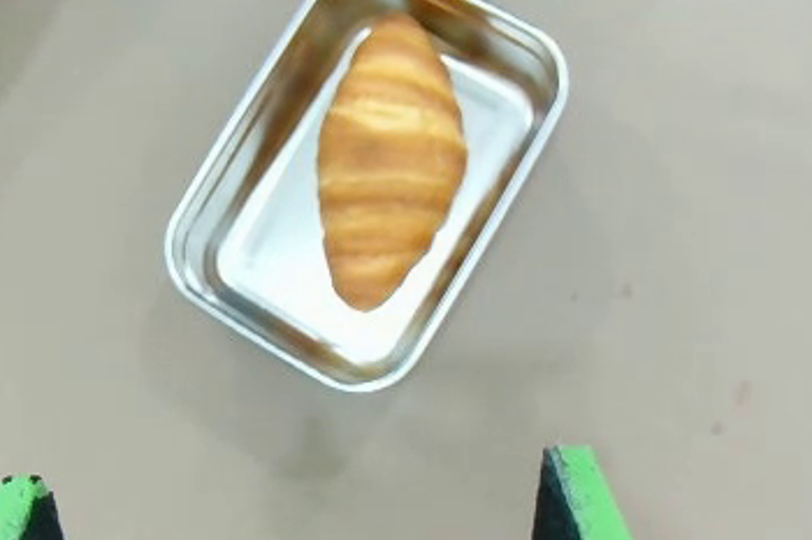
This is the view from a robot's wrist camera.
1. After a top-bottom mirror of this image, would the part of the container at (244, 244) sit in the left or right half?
left
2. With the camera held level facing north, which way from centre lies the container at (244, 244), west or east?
west
